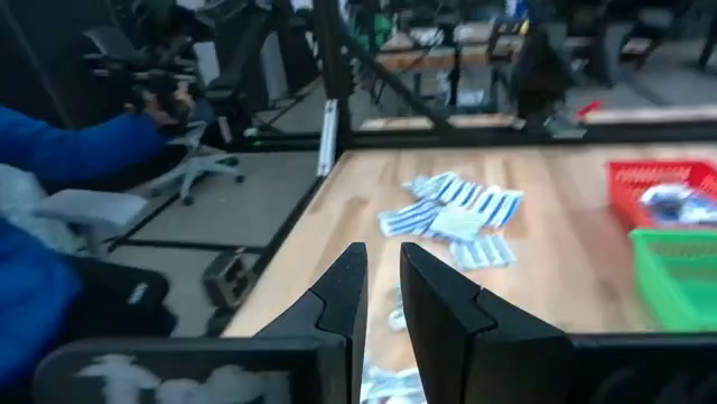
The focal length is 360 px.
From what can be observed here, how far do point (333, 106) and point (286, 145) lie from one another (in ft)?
0.56

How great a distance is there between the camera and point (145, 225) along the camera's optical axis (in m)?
2.37

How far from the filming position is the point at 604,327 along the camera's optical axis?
324 millimetres

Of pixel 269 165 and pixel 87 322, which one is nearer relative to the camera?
pixel 87 322

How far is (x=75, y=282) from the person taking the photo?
667 millimetres

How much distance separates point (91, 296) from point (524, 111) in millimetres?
901

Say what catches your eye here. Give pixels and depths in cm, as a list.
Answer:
- blue sleeve (67,146): 62.0 cm

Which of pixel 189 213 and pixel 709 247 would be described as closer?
pixel 709 247

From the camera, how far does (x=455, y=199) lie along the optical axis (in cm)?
53.3

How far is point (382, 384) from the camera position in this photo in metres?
0.30

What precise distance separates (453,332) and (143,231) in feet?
8.62

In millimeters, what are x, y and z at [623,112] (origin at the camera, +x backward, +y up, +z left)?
(-708, 168, -523)

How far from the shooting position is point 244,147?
833mm

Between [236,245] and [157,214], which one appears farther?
[157,214]

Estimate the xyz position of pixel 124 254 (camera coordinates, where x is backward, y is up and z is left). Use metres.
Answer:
(-2.083, -0.321, 1.340)

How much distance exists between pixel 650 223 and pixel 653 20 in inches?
8.64

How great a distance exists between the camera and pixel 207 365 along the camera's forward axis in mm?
35

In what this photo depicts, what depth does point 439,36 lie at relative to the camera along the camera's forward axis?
5.393ft
